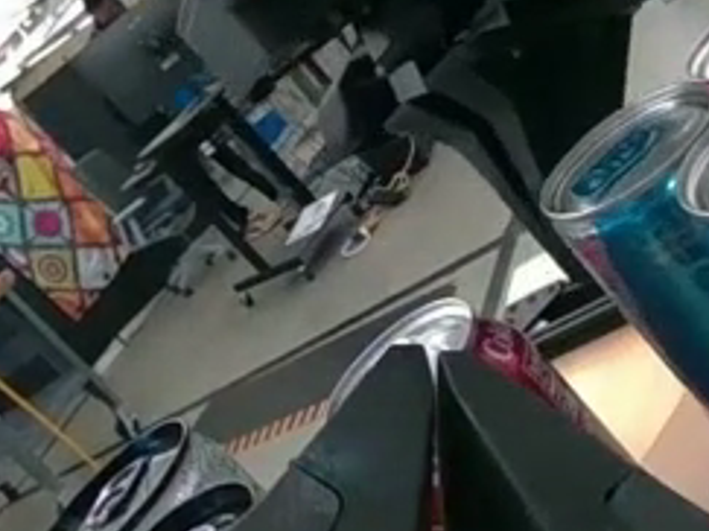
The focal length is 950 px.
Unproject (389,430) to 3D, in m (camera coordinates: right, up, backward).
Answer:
(0.003, -0.014, -0.082)

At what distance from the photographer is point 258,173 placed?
184.92 inches

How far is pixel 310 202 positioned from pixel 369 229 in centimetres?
65.5

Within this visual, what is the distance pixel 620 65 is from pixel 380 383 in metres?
0.20

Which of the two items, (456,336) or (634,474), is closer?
(634,474)

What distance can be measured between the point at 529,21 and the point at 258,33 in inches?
2.80

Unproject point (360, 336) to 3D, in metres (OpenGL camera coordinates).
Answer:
(0.019, -0.250, -3.375)

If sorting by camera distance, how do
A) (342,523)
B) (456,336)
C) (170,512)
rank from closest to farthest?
(342,523)
(170,512)
(456,336)

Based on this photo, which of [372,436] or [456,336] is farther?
[456,336]

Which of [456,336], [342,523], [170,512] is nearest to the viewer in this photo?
[342,523]

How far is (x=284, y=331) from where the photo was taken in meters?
3.94

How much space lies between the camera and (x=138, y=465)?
24.3 centimetres

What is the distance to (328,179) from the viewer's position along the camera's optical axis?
4839 millimetres

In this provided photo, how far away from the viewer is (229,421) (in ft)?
11.82

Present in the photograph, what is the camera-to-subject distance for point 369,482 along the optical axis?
0.07 meters

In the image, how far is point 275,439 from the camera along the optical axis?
3189 mm

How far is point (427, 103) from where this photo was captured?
28.0 cm

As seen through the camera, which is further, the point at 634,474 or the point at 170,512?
the point at 170,512

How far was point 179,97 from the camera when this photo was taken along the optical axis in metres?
4.29

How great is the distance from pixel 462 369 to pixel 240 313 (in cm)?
453.8

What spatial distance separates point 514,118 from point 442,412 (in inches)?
7.01

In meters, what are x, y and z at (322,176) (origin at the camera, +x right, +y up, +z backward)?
(-0.169, 0.465, -4.899)

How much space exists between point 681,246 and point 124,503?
0.14 m
